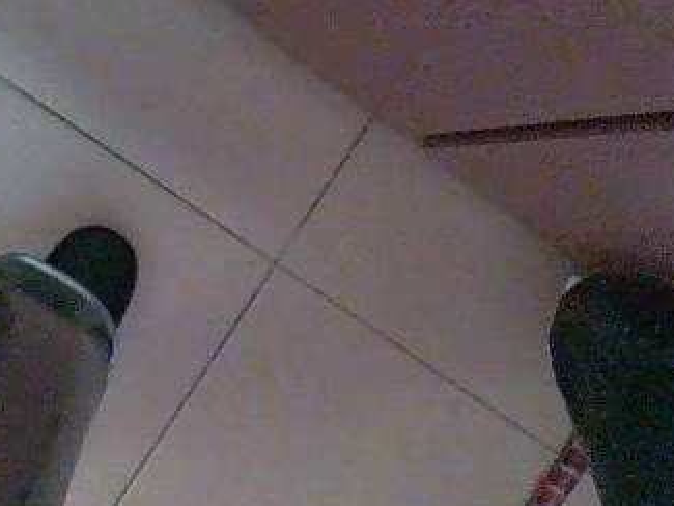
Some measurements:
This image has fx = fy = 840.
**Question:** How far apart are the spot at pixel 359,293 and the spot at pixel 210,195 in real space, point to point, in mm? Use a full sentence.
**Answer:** The distance from the spot at pixel 359,293 to the spot at pixel 210,195 is 137 millimetres.

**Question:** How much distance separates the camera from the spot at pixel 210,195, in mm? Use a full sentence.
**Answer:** Seen from the camera, the spot at pixel 210,195 lies at a depth of 605 millimetres.

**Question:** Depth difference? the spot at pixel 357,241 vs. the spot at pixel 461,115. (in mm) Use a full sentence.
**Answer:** The difference in camera distance, the spot at pixel 357,241 minus the spot at pixel 461,115, is 138 millimetres.

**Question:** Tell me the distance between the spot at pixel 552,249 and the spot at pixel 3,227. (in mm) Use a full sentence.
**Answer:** From the spot at pixel 552,249 to the spot at pixel 3,227 it is 417 millimetres.

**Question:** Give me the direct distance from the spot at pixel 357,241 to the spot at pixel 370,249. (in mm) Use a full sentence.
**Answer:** The straight-line distance between the spot at pixel 357,241 and the spot at pixel 370,249 is 12 millimetres.

